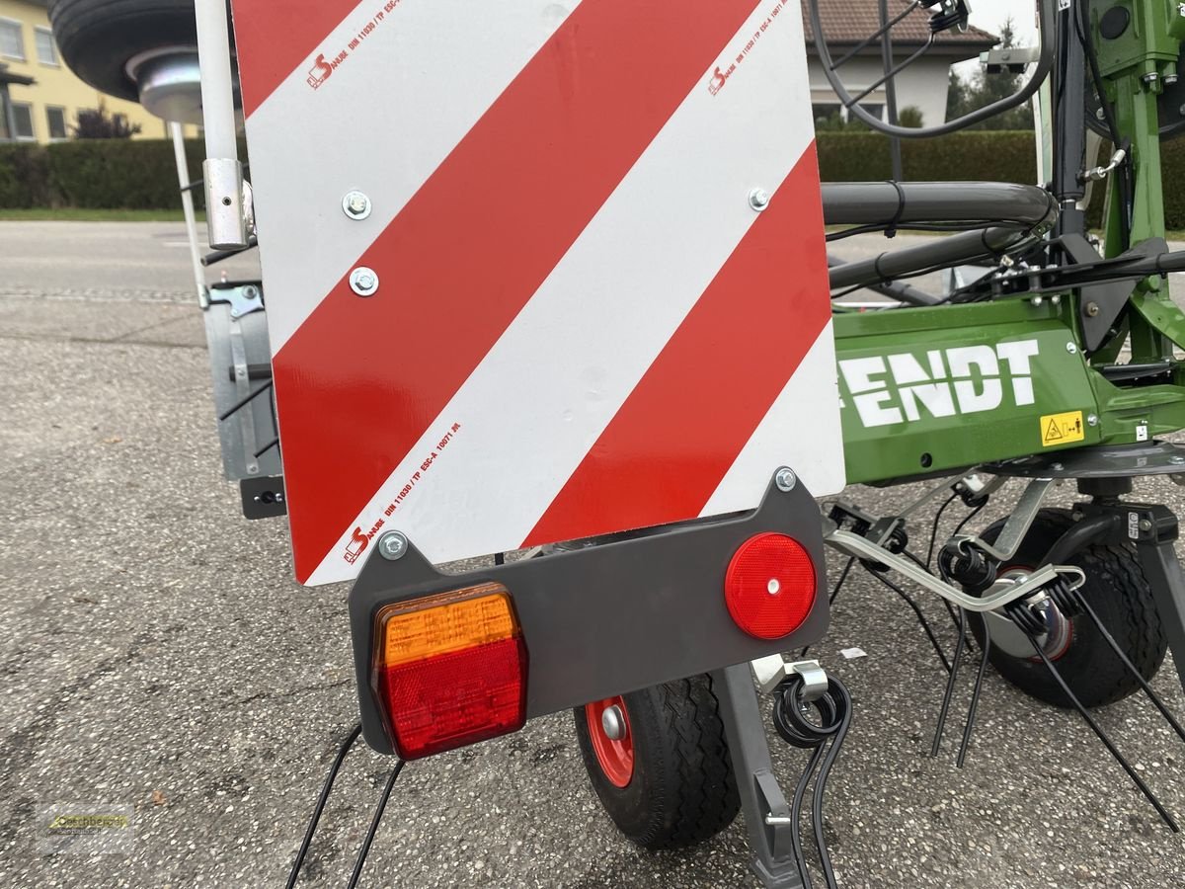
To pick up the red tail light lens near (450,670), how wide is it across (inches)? 4.6
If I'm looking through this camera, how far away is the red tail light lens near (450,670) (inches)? 30.7
